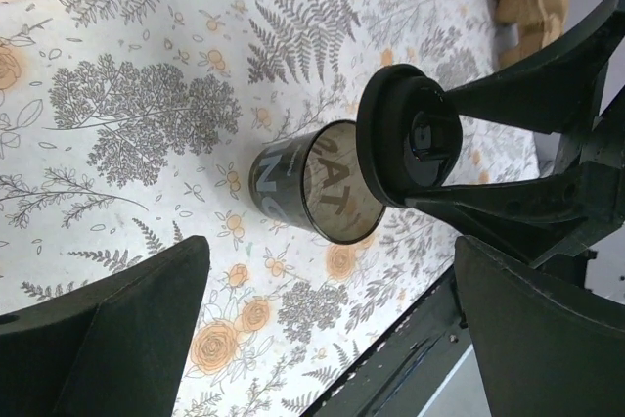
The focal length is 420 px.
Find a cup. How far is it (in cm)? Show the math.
Pixel: (298, 177)
Opposite edges: (295, 138), (332, 242)
Size in the image = √((332 - 295)² + (242 - 138)²) = 110 px
Real size ≈ 7.7 cm
Depth = focal length × real size / size in the image = 420 × 7.7 / 110 = 29.4 cm
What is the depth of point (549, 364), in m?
0.084
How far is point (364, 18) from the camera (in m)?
0.450
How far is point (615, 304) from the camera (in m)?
0.085
